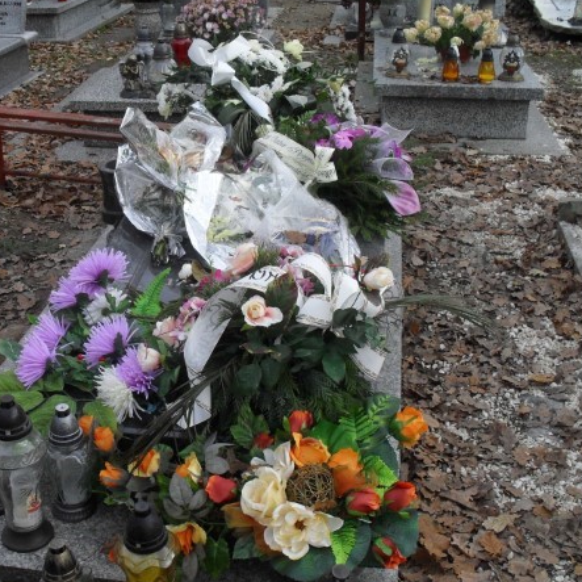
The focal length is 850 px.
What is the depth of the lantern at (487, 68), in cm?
414.5
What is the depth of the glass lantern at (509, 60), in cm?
474.2
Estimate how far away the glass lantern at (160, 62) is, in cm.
479.1
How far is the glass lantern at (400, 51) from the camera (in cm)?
479.8
